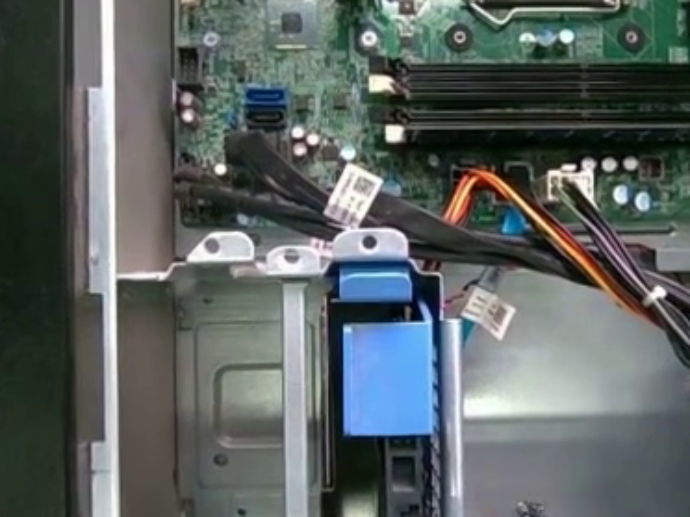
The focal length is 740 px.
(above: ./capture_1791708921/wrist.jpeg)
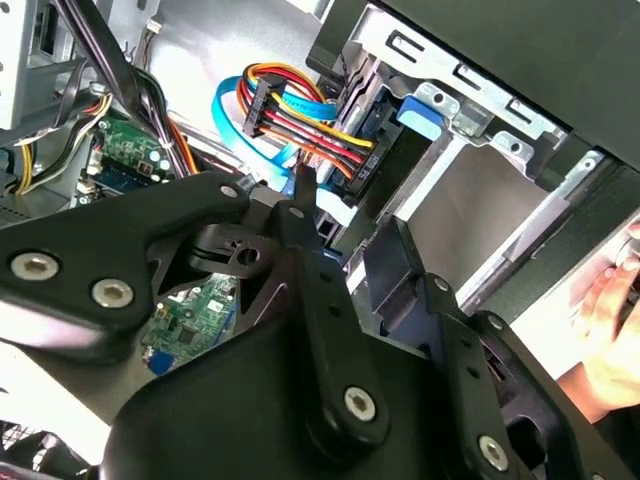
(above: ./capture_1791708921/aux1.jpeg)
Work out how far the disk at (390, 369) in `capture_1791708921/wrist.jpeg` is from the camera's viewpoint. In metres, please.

Approximately 0.166 metres.

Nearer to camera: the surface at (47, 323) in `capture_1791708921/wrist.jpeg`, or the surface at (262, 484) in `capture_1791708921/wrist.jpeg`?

The surface at (47, 323) in `capture_1791708921/wrist.jpeg`.

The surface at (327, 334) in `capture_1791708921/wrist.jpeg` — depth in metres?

Approximately 0.172 metres.

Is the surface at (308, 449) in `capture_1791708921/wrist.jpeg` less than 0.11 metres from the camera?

Nope.

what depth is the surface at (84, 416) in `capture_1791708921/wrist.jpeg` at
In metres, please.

Approximately 0.157 metres.

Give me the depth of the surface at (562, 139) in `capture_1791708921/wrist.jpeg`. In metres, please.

Approximately 0.296 metres.

